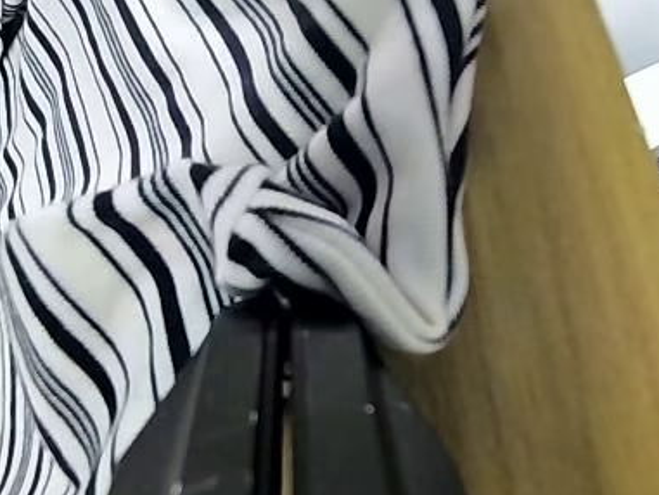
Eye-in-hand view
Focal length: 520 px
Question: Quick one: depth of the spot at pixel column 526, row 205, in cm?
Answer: 10.8 cm

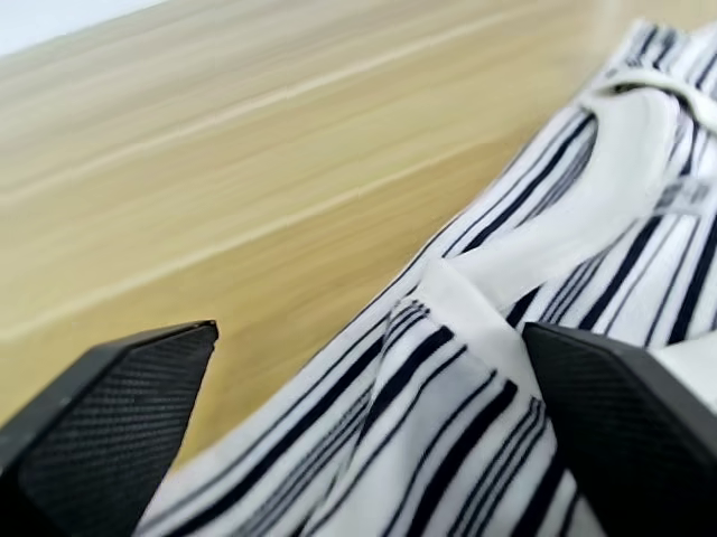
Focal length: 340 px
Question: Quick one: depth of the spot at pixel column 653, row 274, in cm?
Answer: 11.0 cm

